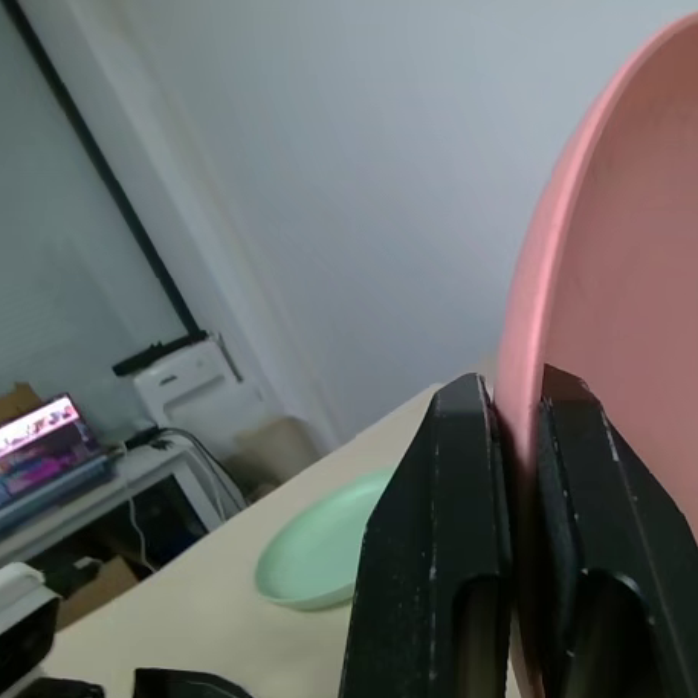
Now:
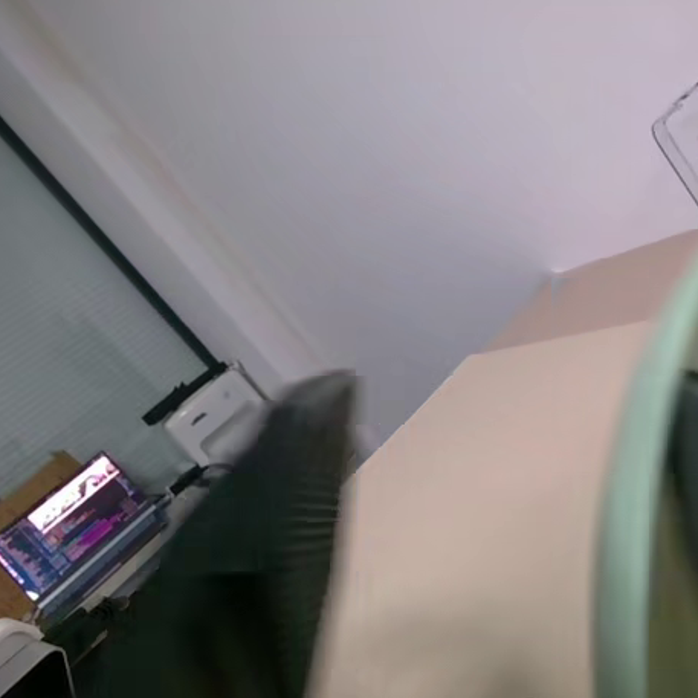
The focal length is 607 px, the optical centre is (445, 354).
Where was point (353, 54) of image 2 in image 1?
[390, 83]
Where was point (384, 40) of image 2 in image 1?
[420, 78]
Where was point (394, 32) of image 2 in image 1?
[432, 74]
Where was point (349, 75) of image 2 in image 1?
[382, 100]
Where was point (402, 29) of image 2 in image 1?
[439, 73]
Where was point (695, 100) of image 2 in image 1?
hidden
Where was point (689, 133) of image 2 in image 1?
hidden
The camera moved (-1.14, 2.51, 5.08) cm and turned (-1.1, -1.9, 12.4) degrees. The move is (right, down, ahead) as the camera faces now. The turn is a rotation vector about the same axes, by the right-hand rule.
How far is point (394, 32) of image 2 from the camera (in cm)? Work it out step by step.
In image 1: (432, 74)
Lens distortion: small
Without the rotation = (432, 74) rotated by (1.1, 1.9, -12.4) degrees = (390, 68)
Disparity in y = 68 - 32 = 36 px
Pixels from centre = 68 - 354 = -286 px
Depth = (focal length × move down - pixels from centre × move ahead) / disparity = (607 × 2.51 - (-286) × 5.08) / 36 = (1523.57 - (-1452.88)) / 36 = 2976.45 / 36 = 82.7 cm
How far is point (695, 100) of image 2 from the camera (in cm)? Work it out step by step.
In image 1: hidden, so can't triangulate
Estimated depth ≈ 63.0 cm
